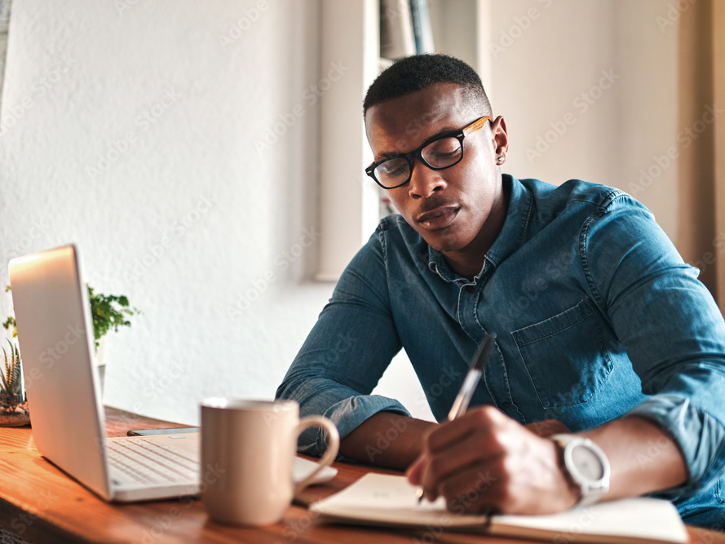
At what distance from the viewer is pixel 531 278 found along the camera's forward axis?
1131 millimetres

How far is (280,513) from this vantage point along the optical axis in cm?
61

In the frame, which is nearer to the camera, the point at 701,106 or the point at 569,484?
the point at 569,484

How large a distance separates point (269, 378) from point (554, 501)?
1.64m

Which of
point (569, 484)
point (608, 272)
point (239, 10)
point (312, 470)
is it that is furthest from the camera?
point (239, 10)

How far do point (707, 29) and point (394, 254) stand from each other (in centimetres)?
183

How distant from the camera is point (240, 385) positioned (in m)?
2.10

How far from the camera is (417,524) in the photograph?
59cm

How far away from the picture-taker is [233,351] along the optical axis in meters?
2.08

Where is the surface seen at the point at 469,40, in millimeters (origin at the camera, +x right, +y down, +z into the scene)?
(389, -844, 2479)

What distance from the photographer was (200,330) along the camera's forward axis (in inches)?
78.5

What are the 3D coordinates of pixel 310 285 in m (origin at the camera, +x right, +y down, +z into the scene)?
(-0.18, 0.05, 2.28)

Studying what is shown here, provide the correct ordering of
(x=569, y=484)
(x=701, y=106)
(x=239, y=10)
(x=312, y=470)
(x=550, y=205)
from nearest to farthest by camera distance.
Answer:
(x=569, y=484)
(x=312, y=470)
(x=550, y=205)
(x=239, y=10)
(x=701, y=106)

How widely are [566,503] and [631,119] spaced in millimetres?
2419

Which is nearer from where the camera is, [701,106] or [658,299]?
[658,299]

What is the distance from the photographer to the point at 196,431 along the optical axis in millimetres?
1130

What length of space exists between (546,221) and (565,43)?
6.21 ft

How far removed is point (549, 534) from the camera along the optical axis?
1.83ft

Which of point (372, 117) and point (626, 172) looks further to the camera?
point (626, 172)

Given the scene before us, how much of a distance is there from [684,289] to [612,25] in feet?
7.38

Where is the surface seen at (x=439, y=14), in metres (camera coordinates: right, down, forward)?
(0.29, -0.97, 2.56)

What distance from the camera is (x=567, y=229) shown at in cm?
112

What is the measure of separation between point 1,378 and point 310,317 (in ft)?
3.69
